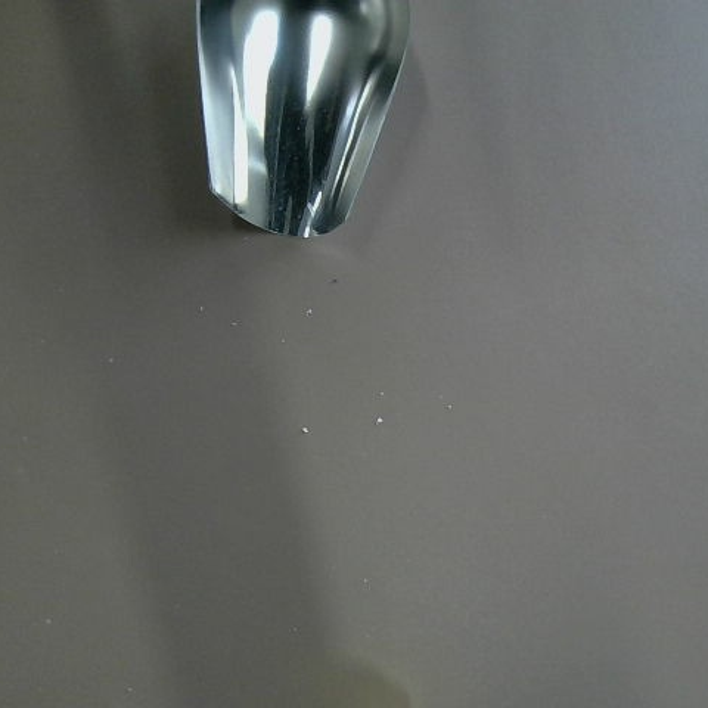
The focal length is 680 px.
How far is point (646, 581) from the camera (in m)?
0.371
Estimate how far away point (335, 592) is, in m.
0.366
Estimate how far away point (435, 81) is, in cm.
34.8
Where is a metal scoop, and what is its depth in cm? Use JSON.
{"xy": [300, 74], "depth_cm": 32.0}
